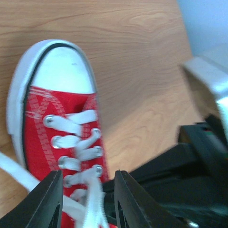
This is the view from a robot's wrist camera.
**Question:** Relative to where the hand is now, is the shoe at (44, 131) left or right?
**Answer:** Left.

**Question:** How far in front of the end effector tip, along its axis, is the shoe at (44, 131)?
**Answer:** ~45 mm.

